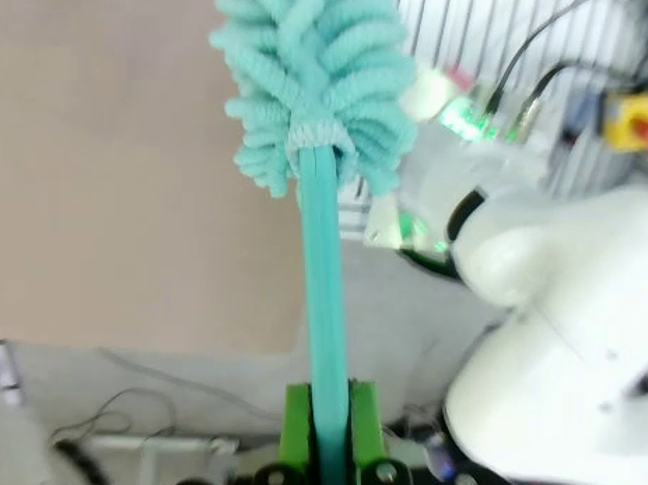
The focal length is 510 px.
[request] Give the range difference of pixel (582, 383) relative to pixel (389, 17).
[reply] From the viewpoint, pixel (582, 383) is farther than pixel (389, 17) by approximately 188mm.
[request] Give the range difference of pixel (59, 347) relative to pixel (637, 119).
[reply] From the viewpoint, pixel (59, 347) is farther than pixel (637, 119) by approximately 988mm.
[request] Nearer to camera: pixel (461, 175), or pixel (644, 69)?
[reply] Of pixel (461, 175) and pixel (644, 69), the lower depth value goes to pixel (461, 175).
